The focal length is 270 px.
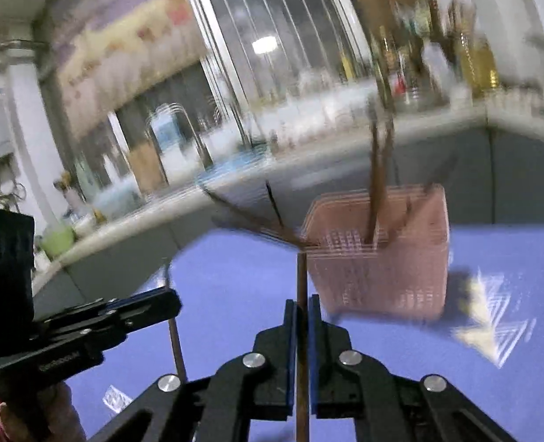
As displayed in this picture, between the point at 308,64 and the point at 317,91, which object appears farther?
the point at 308,64

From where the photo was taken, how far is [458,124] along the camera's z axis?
0.663 m

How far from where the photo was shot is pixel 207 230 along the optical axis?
89.7 cm

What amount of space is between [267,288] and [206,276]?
17.5 cm

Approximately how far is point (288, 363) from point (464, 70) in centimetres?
117.5

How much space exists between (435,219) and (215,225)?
712 millimetres

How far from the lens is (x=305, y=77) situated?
114.9 centimetres

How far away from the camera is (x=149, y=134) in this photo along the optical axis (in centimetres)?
131.0

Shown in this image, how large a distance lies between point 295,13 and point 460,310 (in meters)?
1.583

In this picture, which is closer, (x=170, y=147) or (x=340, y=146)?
(x=340, y=146)

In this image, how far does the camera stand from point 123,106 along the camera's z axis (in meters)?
1.339

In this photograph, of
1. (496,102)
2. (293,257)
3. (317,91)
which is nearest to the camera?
(293,257)

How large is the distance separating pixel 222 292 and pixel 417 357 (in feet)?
1.126

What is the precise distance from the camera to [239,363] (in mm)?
72

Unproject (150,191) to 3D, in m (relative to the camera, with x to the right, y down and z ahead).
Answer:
(-0.678, -0.172, 1.400)

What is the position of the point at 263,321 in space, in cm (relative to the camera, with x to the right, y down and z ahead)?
(-1.5, 14.3, 37.0)

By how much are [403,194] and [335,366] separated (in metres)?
0.284

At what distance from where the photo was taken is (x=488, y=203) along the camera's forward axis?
0.748 meters

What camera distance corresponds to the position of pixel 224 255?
61.0 cm

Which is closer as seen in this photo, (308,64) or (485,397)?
(485,397)

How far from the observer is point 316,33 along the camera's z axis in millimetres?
1232

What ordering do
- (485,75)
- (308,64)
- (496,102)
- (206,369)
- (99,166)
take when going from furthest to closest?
1. (99,166)
2. (308,64)
3. (485,75)
4. (496,102)
5. (206,369)

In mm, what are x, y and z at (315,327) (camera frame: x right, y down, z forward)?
(15, 39, 93)
